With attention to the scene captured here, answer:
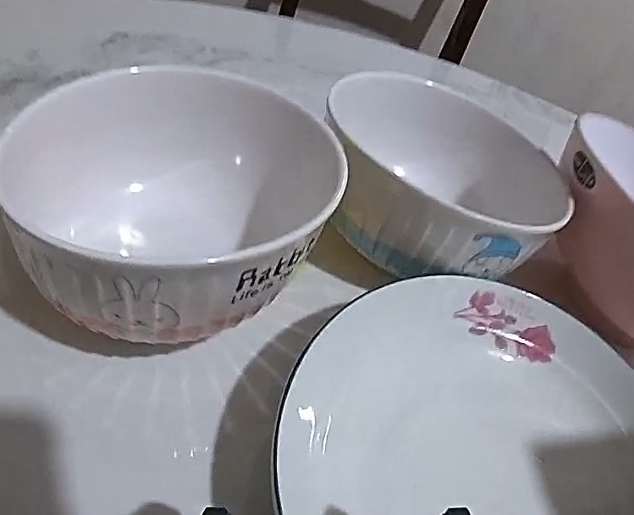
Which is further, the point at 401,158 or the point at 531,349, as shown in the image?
the point at 401,158

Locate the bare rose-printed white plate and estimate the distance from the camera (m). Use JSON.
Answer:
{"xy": [470, 483], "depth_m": 0.166}

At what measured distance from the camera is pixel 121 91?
18.9 cm

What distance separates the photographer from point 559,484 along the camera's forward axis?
17.4cm

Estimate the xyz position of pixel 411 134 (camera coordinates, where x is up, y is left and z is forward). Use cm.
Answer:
(6.5, -4.8, 26.3)

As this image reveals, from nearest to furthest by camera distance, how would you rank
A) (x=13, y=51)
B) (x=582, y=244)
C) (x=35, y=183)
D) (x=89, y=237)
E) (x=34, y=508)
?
1. (x=34, y=508)
2. (x=35, y=183)
3. (x=89, y=237)
4. (x=582, y=244)
5. (x=13, y=51)

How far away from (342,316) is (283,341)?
0.035 metres

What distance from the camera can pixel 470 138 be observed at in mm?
262

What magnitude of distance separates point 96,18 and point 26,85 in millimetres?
137

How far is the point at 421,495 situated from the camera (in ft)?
0.520

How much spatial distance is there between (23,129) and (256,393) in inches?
4.84

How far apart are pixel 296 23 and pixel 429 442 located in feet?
1.365

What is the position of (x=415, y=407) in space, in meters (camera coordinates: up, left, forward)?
(-0.055, -0.037, 0.185)

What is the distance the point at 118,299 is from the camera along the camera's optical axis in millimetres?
131

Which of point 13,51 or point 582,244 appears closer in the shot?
point 582,244

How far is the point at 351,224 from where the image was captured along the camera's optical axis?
0.205 metres

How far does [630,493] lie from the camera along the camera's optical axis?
16.9 cm

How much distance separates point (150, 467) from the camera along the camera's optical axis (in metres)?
0.144
